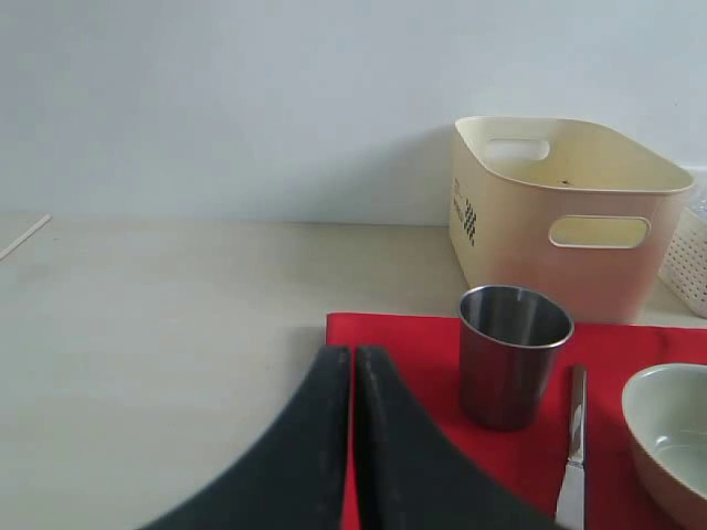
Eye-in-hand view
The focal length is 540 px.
How wide is the cup, so I know how far to open the claw? (in cm) Answer in JSON. -> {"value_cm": 6.3}
What's the depth to the red cloth? (in cm) Answer in JSON. -> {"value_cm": 36.1}
Work out how long the cup is. (in cm) Answer in JSON. -> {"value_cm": 10.3}
When you look at this photo, can you tell me which of the two, the knife or the cup, is positioned farther away from the camera that took it? Answer in JSON. -> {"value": "cup"}
